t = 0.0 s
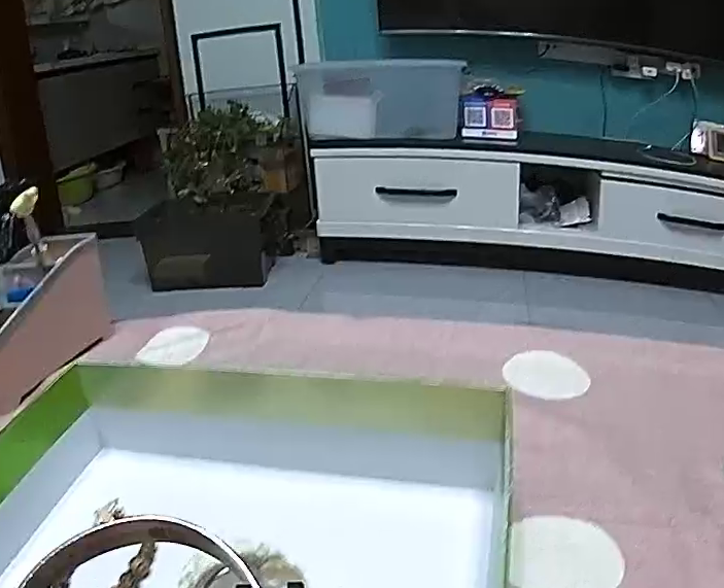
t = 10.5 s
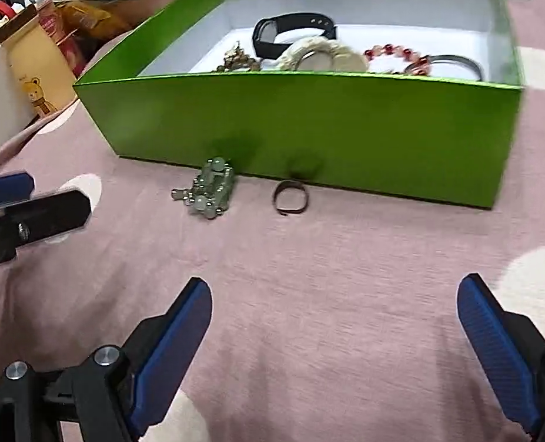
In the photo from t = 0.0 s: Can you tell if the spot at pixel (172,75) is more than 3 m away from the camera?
No.
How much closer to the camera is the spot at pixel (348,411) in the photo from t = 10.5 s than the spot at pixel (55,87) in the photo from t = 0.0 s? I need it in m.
2.69 m.
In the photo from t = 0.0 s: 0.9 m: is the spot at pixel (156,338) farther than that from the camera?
No.
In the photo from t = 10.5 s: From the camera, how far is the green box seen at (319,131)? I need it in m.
0.16 m.
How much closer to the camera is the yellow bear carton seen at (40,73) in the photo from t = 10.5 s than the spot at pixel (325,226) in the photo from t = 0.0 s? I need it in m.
1.60 m.
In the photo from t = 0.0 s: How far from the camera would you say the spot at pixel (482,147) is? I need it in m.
1.77 m.
